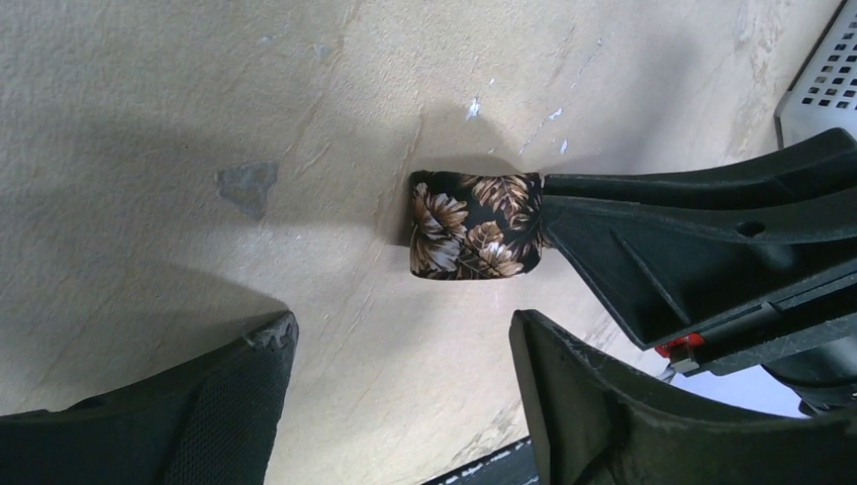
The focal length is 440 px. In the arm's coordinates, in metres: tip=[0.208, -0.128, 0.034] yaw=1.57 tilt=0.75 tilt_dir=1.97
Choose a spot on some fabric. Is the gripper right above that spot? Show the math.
Fabric: pixel (477, 239)
Where the gripper would land: (367, 282)
Gap right in the picture: about 0.028 m
Gap up in the picture: about 0.022 m
Picture right, in the arm's axes = (cos(yaw), sin(yaw)) = (cos(1.57), sin(1.57)) = (0.001, 1.000)
Picture up, in the arm's axes = (-sin(yaw), cos(yaw)) = (-1.000, 0.001)
Move = gap right * picture right + gap up * picture up = 0.028 * (0.001, 1.000) + 0.022 * (-1.000, 0.001) = (-0.022, 0.028) m
Goal = tip + move = (0.208, -0.128) + (-0.022, 0.028) = (0.186, -0.100) m
Length of the move = sqrt((-0.022)^2 + 0.028^2) = 0.036 m
Lined up (within 0.02 m)? 0.036 >= 0.02, so no
